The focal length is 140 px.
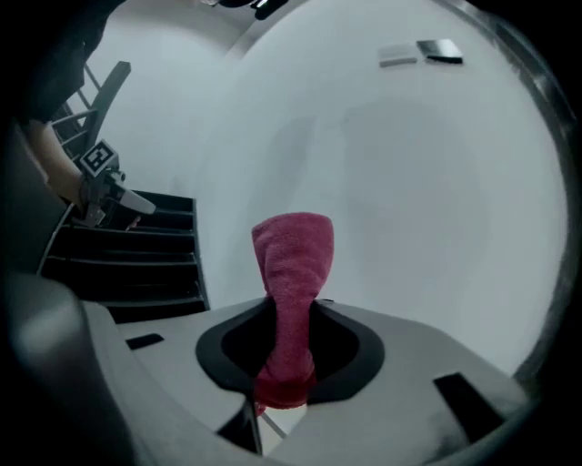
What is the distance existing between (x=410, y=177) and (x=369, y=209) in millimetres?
77

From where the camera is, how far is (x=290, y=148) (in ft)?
1.066

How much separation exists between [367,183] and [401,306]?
187 mm

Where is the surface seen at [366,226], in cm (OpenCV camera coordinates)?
(11.3, -0.3, 19.2)

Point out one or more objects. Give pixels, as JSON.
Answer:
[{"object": "black exit plate", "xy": [441, 50]}, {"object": "white rectangular wall switch", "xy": [397, 57]}]

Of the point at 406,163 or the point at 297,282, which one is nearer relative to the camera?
the point at 297,282

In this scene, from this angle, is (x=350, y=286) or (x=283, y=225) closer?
(x=283, y=225)

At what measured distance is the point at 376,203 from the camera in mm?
184

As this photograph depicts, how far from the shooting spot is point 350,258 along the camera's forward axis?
205 mm

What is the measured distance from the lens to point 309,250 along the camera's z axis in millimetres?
98

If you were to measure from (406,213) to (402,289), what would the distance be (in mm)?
104

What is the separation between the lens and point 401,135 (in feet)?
0.505

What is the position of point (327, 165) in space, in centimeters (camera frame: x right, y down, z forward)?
(6.9, -12.2, 24.7)

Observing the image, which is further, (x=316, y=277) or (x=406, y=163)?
(x=406, y=163)

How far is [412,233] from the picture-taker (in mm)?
147

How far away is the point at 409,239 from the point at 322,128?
274 millimetres

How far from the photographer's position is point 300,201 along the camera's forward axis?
28.9cm

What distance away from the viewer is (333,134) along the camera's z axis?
241 mm
